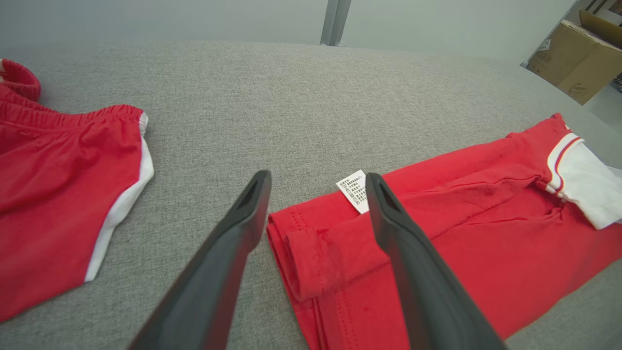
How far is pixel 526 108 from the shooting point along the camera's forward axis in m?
0.330

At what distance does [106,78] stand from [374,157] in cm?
25.8

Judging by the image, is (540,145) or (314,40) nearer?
(540,145)

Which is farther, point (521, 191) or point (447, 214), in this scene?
point (521, 191)

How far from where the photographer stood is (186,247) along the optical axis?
0.447 feet

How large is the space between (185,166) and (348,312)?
0.141 meters

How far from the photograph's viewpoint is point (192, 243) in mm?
138

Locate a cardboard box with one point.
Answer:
(574, 68)

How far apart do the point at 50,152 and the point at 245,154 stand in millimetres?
123

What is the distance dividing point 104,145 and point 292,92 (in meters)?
0.164

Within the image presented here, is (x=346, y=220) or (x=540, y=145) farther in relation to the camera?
(x=540, y=145)

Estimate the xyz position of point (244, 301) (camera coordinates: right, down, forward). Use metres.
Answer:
(-0.036, 0.074, 0.128)

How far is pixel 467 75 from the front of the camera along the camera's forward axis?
0.360 meters

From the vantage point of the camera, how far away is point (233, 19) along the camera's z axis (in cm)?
51.1

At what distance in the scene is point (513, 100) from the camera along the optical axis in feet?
1.107

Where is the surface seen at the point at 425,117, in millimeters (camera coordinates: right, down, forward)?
(127, -55, 260)

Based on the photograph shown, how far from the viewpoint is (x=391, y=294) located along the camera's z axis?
0.139m

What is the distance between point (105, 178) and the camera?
14.5 cm
